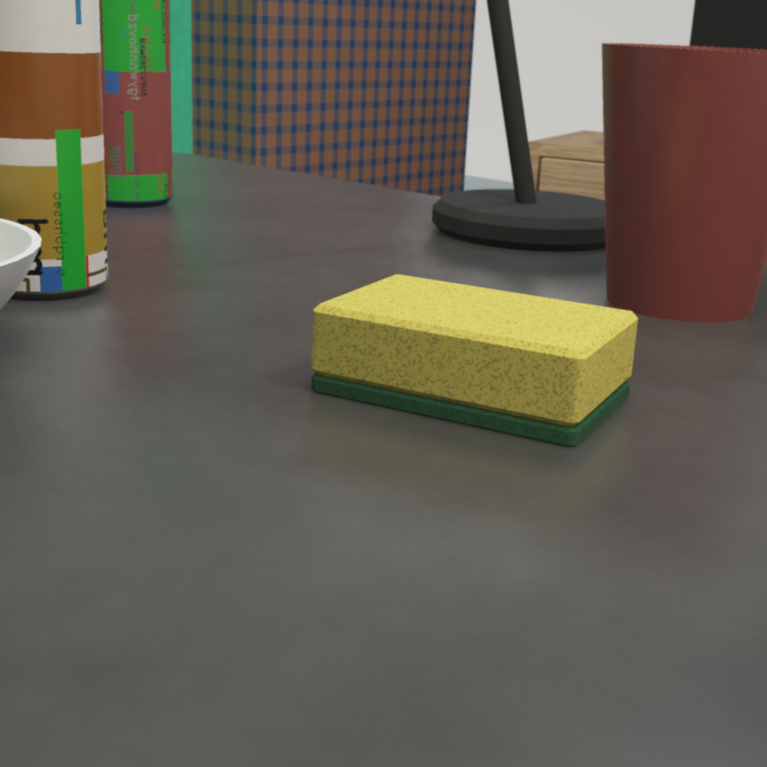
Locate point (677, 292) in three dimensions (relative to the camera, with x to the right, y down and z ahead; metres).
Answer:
(0.124, -0.038, 0.470)

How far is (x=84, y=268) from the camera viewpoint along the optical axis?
0.462 m

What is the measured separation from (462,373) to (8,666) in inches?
6.63

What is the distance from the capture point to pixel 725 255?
462mm

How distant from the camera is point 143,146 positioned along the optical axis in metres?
0.666

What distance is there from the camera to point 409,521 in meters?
0.275

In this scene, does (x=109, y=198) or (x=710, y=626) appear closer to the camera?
(x=710, y=626)

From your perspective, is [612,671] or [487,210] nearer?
[612,671]

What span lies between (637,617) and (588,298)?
0.943 ft

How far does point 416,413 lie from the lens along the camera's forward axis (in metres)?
0.348

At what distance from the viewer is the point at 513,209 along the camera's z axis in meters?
0.626

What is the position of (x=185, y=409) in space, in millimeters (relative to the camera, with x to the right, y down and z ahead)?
(-61, 8, 344)

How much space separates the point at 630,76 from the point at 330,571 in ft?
0.934

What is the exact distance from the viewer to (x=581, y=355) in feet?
1.046

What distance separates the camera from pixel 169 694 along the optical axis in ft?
0.661

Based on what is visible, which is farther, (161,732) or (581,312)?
(581,312)

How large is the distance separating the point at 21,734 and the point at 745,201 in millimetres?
362
